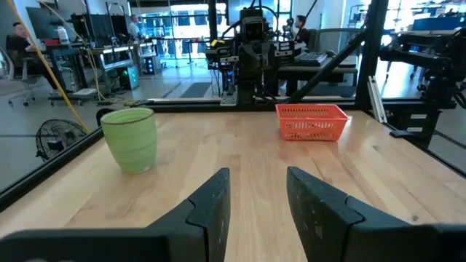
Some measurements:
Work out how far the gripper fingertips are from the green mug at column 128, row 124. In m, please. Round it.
0.32
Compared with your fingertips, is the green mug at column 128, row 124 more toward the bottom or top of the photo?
top
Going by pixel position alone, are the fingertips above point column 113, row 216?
yes
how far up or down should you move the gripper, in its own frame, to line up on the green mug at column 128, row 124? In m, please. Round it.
down by 0.06
